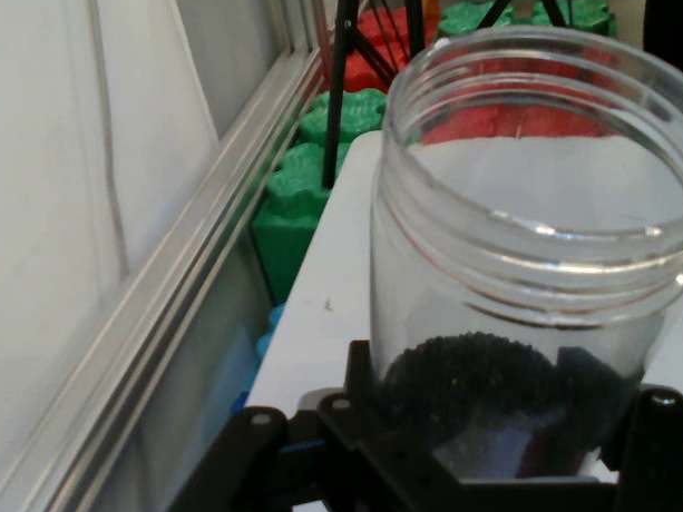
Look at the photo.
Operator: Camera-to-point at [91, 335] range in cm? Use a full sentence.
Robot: The camera is separated from the point at [91, 335] by 65.1 cm.
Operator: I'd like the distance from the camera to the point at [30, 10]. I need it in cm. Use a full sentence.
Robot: The point at [30, 10] lies at roughly 58.5 cm from the camera.
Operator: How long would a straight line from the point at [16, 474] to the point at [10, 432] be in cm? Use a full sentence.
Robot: Measured point to point, the point at [16, 474] and the point at [10, 432] are 6.1 cm apart.
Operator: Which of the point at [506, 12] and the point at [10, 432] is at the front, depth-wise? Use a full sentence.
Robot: Between the point at [506, 12] and the point at [10, 432], the lens is nearest to the point at [10, 432].
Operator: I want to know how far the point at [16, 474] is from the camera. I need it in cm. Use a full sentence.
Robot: Looking through the camera, the point at [16, 474] is about 51.7 cm away.
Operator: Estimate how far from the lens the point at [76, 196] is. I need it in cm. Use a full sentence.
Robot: The point at [76, 196] sits 64.5 cm from the camera.
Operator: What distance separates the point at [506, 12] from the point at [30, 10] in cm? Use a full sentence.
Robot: The real-world distance between the point at [506, 12] and the point at [30, 10] is approximately 82.4 cm.
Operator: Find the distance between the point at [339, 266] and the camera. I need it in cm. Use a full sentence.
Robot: The camera sees the point at [339, 266] at a depth of 63.6 cm.
